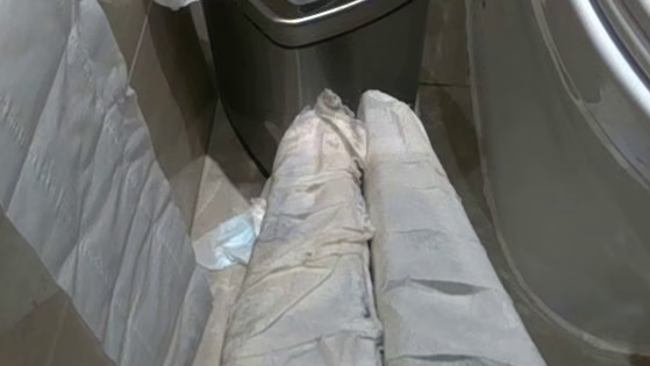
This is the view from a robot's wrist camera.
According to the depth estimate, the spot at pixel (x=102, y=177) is 32.0 cm from the camera.
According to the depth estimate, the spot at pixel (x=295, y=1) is 63.4 cm from the camera.
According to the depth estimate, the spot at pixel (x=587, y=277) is 69.0 cm from the camera.
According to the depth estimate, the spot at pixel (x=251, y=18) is 62.9 cm from the camera.
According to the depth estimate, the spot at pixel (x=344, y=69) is 67.7 cm from the camera.
